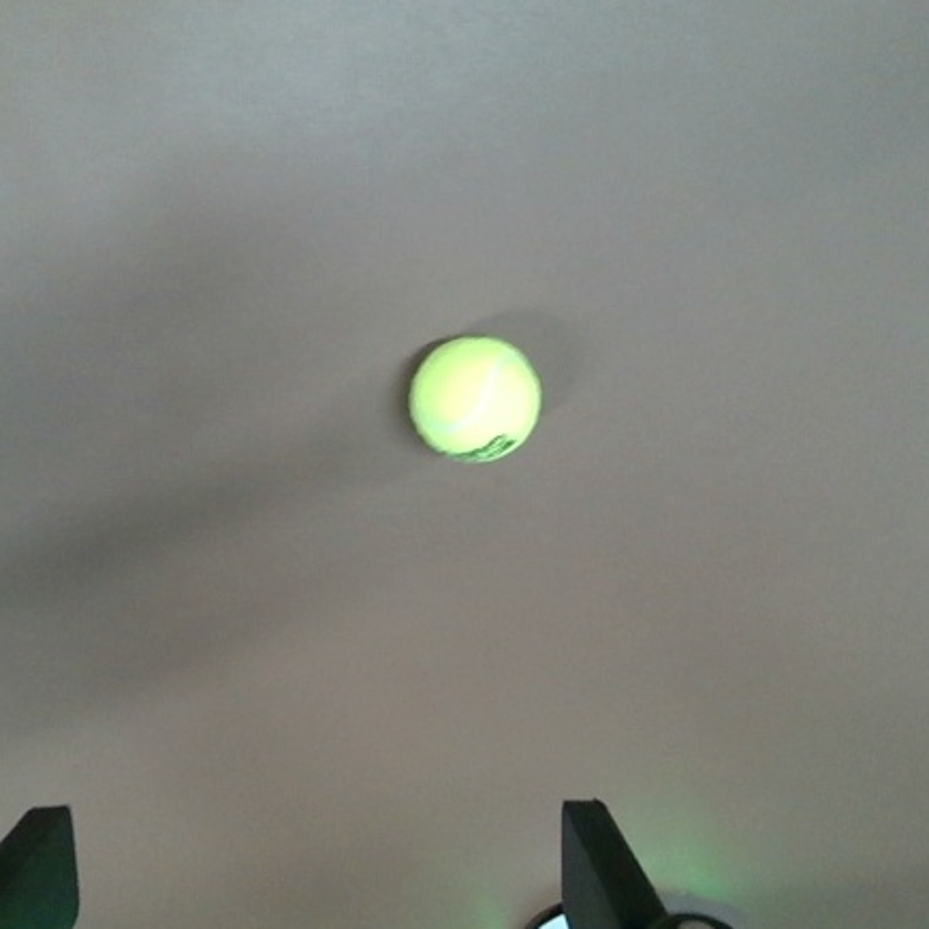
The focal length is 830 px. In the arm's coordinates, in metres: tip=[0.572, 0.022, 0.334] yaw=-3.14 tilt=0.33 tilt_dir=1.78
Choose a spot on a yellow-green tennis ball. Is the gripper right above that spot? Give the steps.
Yellow-green tennis ball: at (477, 389)
Going straight down, the gripper lands at: (306, 371)
Error right in the picture ≈ 0.087 m
Error up in the picture ≈ 0.001 m
Picture right, in the arm's axes = (cos(yaw), sin(yaw)) = (cos(-3.14), sin(-3.14)) = (-1.000, -0.002)
Picture up, in the arm's axes = (-sin(yaw), cos(yaw)) = (0.002, -1.000)
Move = error right × picture right + error up × picture up = 0.087 × (-1.000, -0.002) + 0.001 × (0.002, -1.000) = (-0.087, -0.001) m
Target = tip + move = (0.572, 0.022) + (-0.087, -0.001) = (0.485, 0.021) m
Length of the move = √((-0.087)² + (-0.001)²) = 0.087 m
Lined up (within 0.02 m)? 0.087 ≥ 0.02, so no
